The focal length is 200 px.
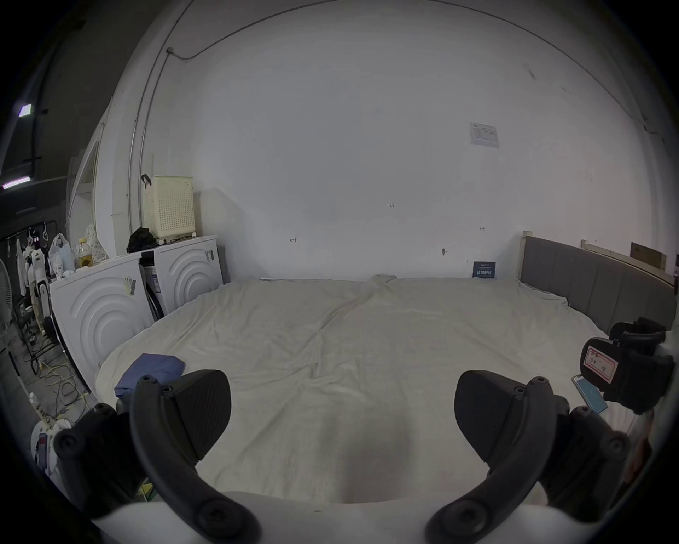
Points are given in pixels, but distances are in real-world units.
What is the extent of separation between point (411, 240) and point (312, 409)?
107.2 cm

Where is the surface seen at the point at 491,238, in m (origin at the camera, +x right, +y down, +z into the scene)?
(0.990, -0.221, 1.062)

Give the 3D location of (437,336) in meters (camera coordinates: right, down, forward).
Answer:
(0.320, 0.211, 0.588)

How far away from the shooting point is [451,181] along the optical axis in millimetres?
1033

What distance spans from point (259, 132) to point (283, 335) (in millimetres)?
1393

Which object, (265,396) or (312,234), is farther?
(312,234)

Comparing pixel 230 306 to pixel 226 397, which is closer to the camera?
pixel 226 397

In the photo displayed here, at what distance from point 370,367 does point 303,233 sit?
3.307 ft

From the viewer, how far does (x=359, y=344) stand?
0.59 m

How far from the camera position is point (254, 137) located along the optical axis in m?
1.18

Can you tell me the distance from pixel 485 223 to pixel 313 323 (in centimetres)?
118.9

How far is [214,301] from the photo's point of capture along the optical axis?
0.92 m

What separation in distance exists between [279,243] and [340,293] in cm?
63.2

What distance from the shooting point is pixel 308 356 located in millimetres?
534

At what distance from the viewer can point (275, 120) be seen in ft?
3.66

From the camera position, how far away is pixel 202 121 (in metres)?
1.19

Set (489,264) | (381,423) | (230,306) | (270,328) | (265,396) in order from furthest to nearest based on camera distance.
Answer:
1. (489,264)
2. (230,306)
3. (270,328)
4. (265,396)
5. (381,423)

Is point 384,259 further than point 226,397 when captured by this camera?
Yes

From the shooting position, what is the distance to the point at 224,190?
133.0 cm

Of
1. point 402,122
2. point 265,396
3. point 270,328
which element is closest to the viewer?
point 265,396

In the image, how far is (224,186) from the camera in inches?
52.02

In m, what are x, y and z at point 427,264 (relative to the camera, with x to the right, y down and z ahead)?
(0.551, -0.053, 1.194)

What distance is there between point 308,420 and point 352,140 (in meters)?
1.35
